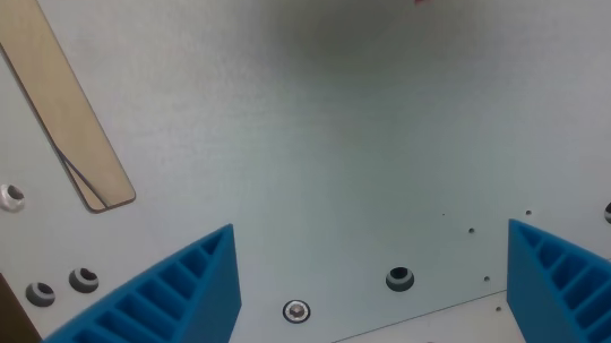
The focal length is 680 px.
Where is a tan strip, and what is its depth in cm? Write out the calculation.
Position in the image: (57, 103)
Endpoints: (22, 88), (68, 64)
Span in pixels = √((68 − 22)² + (88 − 64)²) = 52 px
True span ≈ 3.0 cm
Depth = focal length × true span ÷ span in pixels = 680 × 3.0 ÷ 52 = 39.2 cm
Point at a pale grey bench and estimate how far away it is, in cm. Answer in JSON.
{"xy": [373, 126], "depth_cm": 39.7}
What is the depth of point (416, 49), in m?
0.379
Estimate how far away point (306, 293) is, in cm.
44.4
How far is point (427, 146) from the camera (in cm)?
40.3
